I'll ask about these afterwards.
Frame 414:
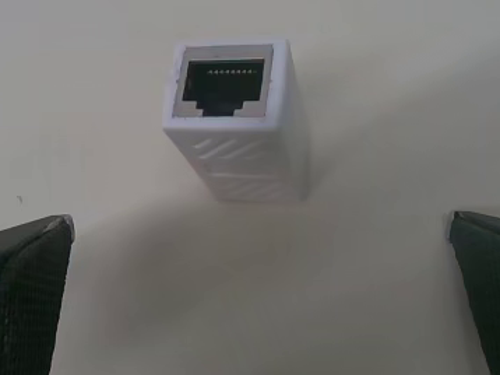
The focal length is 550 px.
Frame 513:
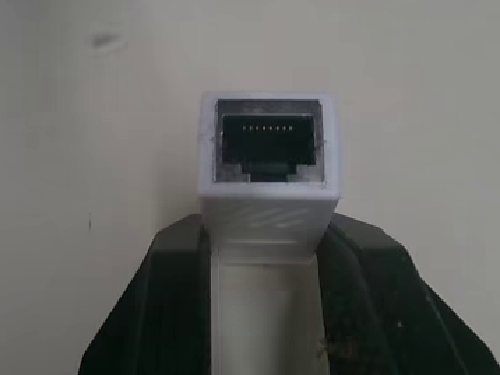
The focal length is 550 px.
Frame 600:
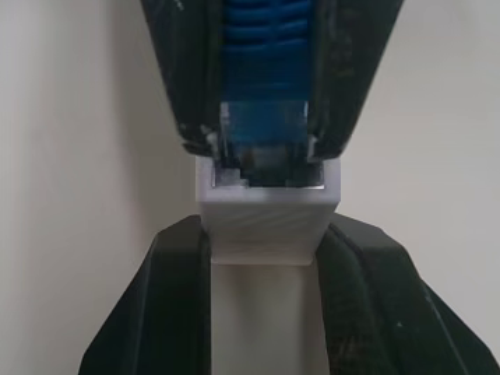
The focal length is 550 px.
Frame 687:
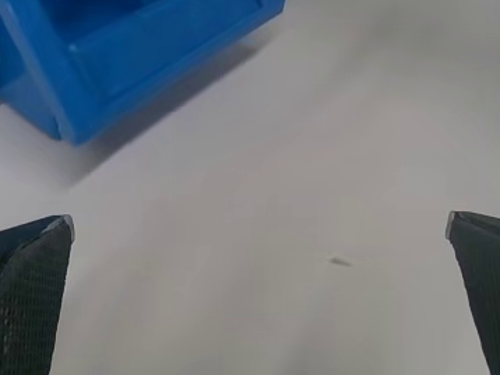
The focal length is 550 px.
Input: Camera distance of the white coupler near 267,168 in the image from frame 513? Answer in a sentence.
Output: Relative to the camera, the white coupler near 267,168 in the image from frame 513 sits at a depth of 3 inches.
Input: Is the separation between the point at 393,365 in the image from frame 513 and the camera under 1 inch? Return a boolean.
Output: false
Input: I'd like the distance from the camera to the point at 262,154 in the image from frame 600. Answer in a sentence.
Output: The point at 262,154 in the image from frame 600 lies at roughly 3 inches from the camera.
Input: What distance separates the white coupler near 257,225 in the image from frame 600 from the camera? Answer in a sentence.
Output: Measured from the camera, the white coupler near 257,225 in the image from frame 600 is 3 inches away.
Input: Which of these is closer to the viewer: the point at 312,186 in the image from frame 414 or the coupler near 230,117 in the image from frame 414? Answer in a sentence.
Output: Between the point at 312,186 in the image from frame 414 and the coupler near 230,117 in the image from frame 414, the lens is nearest to the coupler near 230,117 in the image from frame 414.
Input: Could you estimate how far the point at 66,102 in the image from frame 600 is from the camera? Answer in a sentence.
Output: The z-distance from the camera to the point at 66,102 in the image from frame 600 is 5 inches.
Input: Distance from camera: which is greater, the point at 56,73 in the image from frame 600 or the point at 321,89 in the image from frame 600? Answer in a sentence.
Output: Comparing the point at 321,89 in the image from frame 600 and the point at 56,73 in the image from frame 600, the more distant object is the point at 56,73 in the image from frame 600.
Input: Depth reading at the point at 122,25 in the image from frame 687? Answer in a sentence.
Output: From the lens, the point at 122,25 in the image from frame 687 is about 8 inches away.
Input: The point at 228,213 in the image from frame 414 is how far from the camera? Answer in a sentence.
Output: The point at 228,213 in the image from frame 414 is at a depth of 5 inches.
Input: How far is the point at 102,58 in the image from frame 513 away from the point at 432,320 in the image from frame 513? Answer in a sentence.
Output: Going straight from the point at 102,58 in the image from frame 513 to the point at 432,320 in the image from frame 513 covers 4 inches.
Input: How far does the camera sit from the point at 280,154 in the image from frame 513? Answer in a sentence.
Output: In camera coordinates, the point at 280,154 in the image from frame 513 has a depth of 3 inches.
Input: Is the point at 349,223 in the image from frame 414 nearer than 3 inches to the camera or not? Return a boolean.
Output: false
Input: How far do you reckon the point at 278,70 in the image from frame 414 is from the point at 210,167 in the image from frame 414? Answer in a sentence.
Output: As the crow flies, the point at 278,70 in the image from frame 414 to the point at 210,167 in the image from frame 414 is 1 inch.
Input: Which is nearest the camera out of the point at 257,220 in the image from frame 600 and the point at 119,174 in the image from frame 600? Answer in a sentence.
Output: Of the point at 257,220 in the image from frame 600 and the point at 119,174 in the image from frame 600, the shallower in depth is the point at 257,220 in the image from frame 600.
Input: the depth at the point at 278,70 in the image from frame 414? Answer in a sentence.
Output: The point at 278,70 in the image from frame 414 is at a depth of 4 inches.
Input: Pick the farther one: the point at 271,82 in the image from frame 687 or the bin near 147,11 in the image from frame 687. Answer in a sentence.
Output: Comparing the bin near 147,11 in the image from frame 687 and the point at 271,82 in the image from frame 687, the more distant object is the point at 271,82 in the image from frame 687.
